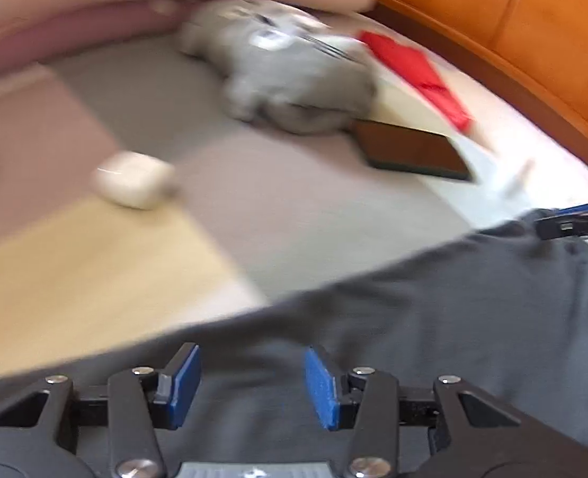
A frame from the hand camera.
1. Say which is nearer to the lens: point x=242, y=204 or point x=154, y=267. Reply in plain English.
Of the two, point x=242, y=204 and point x=154, y=267, the one nearest the camera is point x=154, y=267.
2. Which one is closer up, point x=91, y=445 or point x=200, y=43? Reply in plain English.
Of the two, point x=91, y=445 and point x=200, y=43, the one nearest the camera is point x=91, y=445.
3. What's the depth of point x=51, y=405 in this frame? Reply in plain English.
Point x=51, y=405 lies at roughly 7.0 cm from the camera.
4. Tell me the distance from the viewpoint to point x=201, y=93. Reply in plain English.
Point x=201, y=93 appears at a camera distance of 40.5 cm.
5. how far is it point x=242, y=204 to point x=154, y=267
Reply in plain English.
The real-world distance between point x=242, y=204 and point x=154, y=267 is approximately 9.0 cm.
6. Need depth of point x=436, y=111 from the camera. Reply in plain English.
Relative to the camera, point x=436, y=111 sits at a depth of 54.1 cm.
